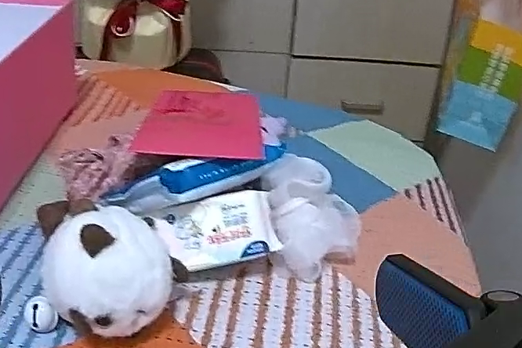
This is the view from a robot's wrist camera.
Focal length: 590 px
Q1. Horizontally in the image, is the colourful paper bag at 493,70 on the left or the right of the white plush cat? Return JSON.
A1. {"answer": "right"}

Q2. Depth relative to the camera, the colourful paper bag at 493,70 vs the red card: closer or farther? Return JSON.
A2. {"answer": "farther"}

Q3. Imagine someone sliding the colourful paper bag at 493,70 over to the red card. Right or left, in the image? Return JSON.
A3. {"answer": "left"}

